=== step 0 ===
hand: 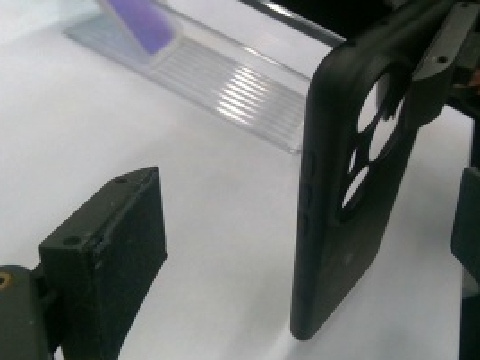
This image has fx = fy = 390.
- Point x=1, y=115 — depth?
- 29.0 centimetres
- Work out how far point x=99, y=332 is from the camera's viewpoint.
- 7.0 centimetres
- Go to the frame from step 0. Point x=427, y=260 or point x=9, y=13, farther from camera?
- point x=9, y=13
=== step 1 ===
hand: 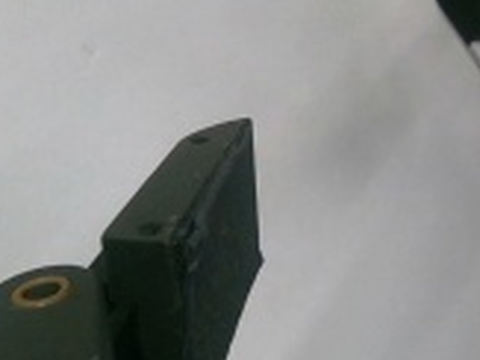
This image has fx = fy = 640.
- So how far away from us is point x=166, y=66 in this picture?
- 24.2 centimetres
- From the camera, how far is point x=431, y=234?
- 22.6 centimetres
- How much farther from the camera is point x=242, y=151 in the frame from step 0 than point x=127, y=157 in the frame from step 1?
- 10.4 centimetres
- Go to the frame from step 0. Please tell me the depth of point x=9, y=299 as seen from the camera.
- 6.1 centimetres
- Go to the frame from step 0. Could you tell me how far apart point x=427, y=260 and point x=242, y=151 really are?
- 17.2 centimetres
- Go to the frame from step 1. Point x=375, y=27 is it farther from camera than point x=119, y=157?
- yes
